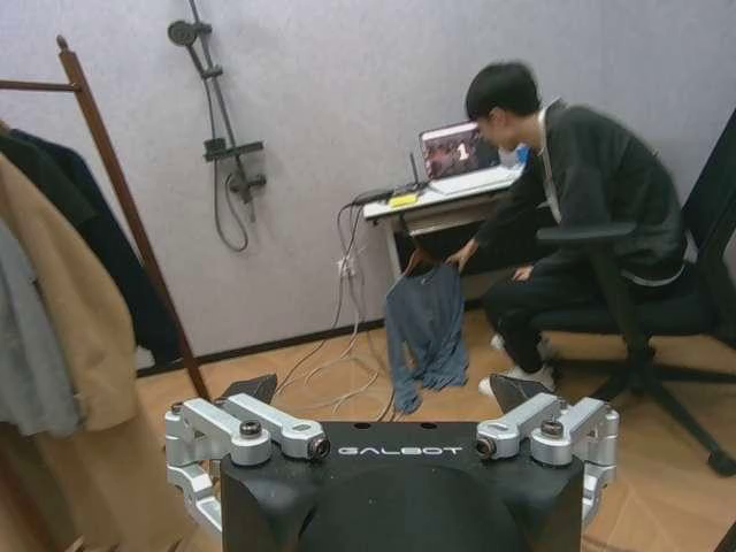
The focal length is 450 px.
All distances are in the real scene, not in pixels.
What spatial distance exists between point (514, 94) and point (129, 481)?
1.510 metres

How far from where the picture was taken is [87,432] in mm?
1103

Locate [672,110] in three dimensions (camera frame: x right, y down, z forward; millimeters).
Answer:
(1210, -656, 1744)

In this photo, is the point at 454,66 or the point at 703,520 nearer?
the point at 703,520

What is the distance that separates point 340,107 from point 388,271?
86.9cm

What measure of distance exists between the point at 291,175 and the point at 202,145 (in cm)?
46.0

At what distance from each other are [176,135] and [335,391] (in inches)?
58.16

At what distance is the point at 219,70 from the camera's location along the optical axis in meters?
2.073

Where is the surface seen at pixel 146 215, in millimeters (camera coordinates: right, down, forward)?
(-1129, -328, 2338)

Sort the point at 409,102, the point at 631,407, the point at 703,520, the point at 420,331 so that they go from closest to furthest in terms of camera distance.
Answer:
1. the point at 703,520
2. the point at 631,407
3. the point at 420,331
4. the point at 409,102

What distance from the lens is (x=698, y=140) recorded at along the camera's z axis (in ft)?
5.394

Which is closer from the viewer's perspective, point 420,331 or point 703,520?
point 703,520

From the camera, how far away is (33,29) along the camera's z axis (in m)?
2.082

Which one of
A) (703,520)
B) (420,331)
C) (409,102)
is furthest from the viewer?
(409,102)

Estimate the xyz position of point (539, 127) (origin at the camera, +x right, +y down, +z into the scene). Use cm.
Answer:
(51.5, -44.1, 130.2)

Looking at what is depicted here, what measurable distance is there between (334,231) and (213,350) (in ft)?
3.272

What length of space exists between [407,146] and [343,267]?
2.331 ft

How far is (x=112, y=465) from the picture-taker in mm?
1151

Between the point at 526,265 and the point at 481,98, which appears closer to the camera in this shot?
the point at 481,98

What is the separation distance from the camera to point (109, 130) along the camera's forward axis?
2210mm

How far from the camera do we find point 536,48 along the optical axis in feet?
6.939

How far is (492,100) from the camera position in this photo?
4.303ft

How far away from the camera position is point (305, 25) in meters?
2.077
